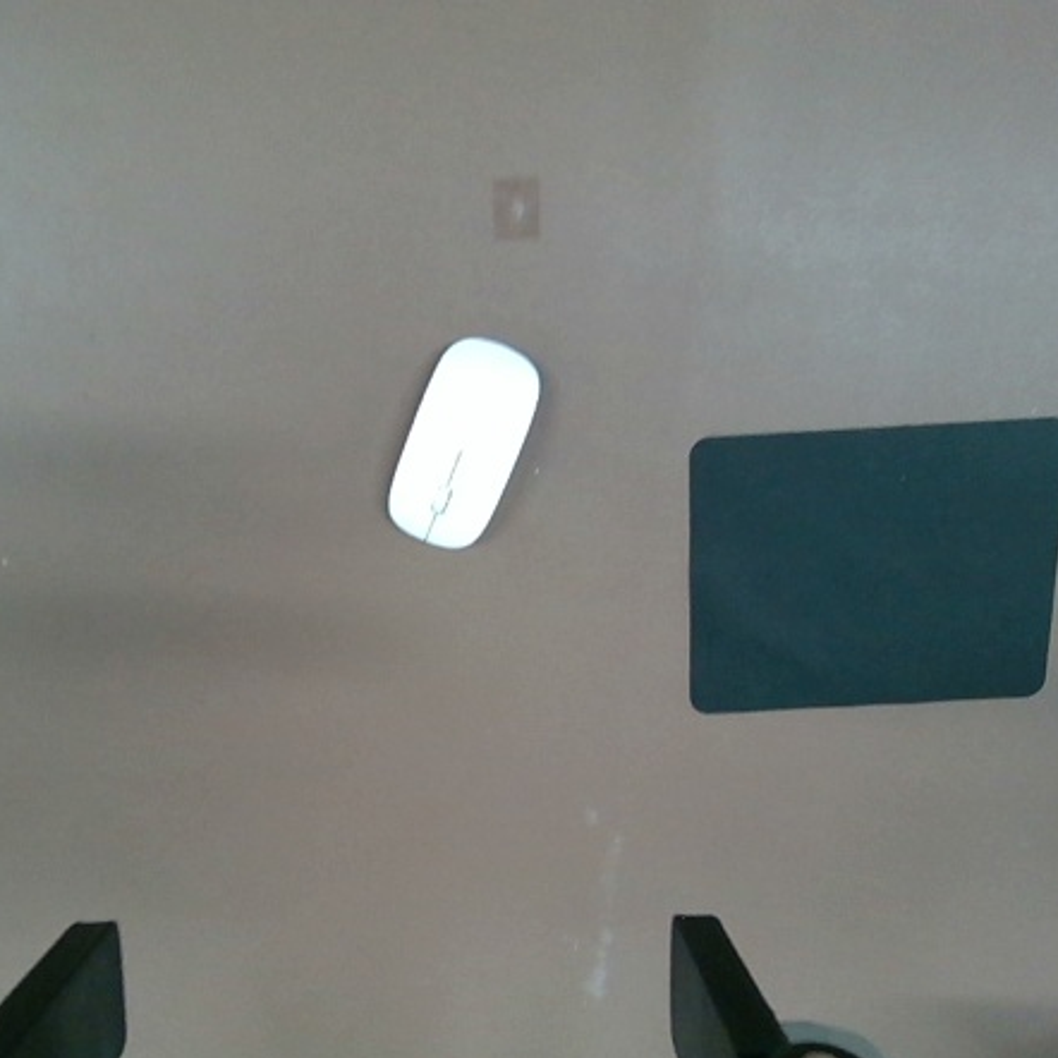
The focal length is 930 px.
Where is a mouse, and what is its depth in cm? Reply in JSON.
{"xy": [465, 441], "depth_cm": 49.9}
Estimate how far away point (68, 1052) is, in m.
0.130
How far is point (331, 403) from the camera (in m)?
0.505
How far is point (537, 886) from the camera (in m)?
0.581
